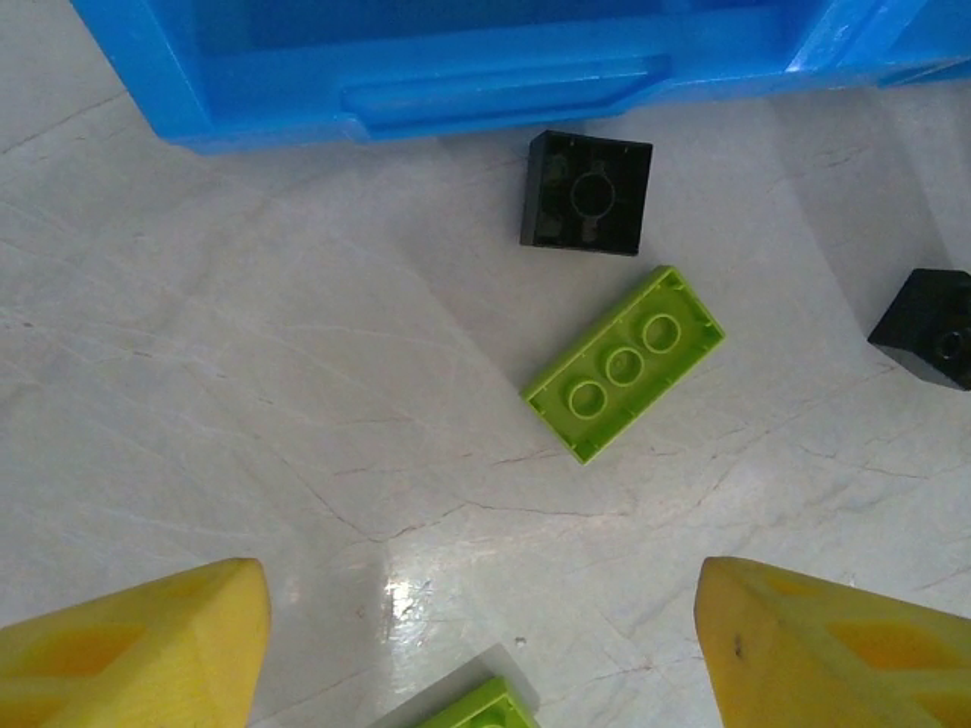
To switch this shot from landscape to portrait, suppose you rotate it a quarter turn to the left, counterclockwise. Would the green lego at pixel x=659, y=332 then sit below or above the lime-green lego at pixel x=490, y=706?
Answer:
above
To crop this photo so the lime-green lego at pixel x=490, y=706 stays in but the green lego at pixel x=659, y=332 is cut off, which side should I trim from, right or left?
Answer:
right
